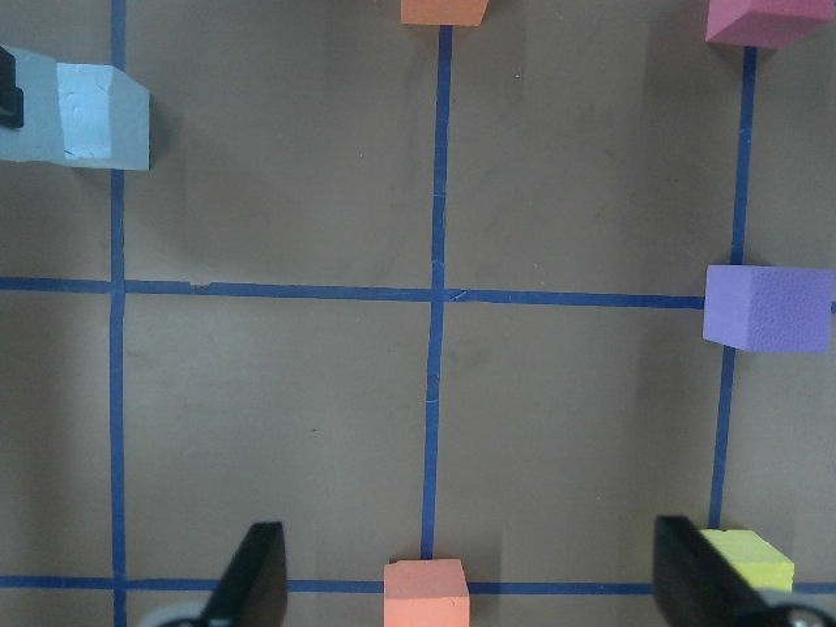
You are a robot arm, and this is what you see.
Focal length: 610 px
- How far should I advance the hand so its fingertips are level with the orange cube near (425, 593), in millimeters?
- Around 264 mm
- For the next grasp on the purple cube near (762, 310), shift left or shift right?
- Right
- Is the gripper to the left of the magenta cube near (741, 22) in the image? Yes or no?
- Yes
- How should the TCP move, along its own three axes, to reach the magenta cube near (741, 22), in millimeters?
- Right by 213 mm, then up by 232 mm, then forward by 293 mm
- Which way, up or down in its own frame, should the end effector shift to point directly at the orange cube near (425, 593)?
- Down
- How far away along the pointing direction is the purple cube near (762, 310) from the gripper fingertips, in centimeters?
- Around 26.7 cm
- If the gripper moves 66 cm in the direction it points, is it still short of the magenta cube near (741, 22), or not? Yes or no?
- No
